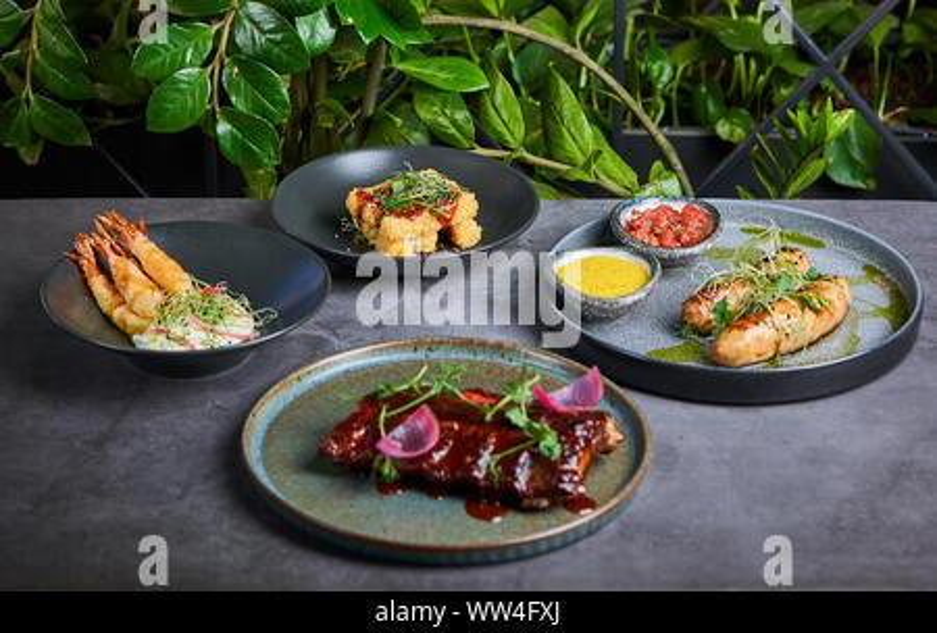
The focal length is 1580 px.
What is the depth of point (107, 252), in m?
1.205
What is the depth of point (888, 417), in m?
1.113
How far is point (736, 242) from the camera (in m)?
1.335
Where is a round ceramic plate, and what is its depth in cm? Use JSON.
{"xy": [417, 511], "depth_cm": 101.6}
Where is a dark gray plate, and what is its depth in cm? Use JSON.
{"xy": [788, 375], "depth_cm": 111.3}
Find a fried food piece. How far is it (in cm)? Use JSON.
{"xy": [783, 325], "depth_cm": 115.8}
